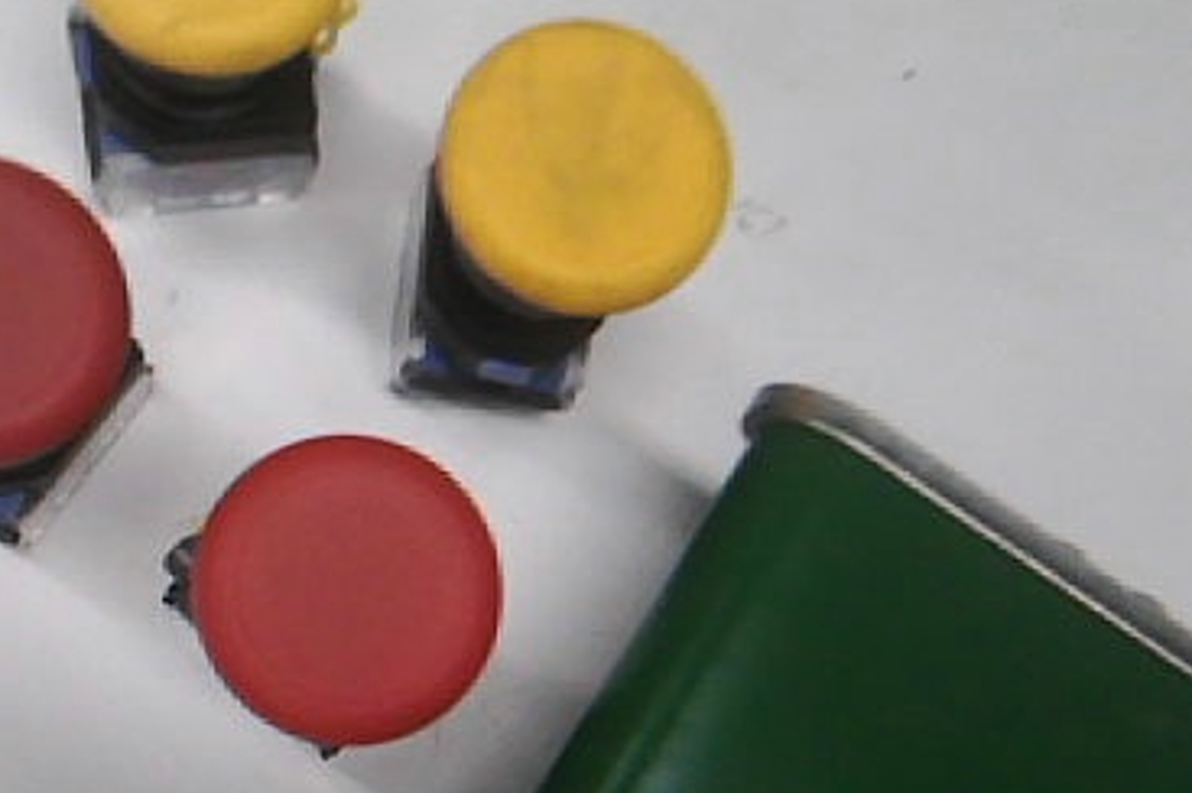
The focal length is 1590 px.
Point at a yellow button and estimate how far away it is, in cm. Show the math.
Pixel: (583, 170)
Endpoints: (480, 65), (687, 271)
Size in the image = sqrt((687 - 480)^2 + (271 - 65)^2) = 292 px
True size ≈ 3.7 cm
Distance = focal length * true size / size in the image = 1590 * 3.7 / 292 = 20.1 cm
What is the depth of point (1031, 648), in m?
0.212
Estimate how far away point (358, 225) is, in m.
0.277
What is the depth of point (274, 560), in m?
0.194
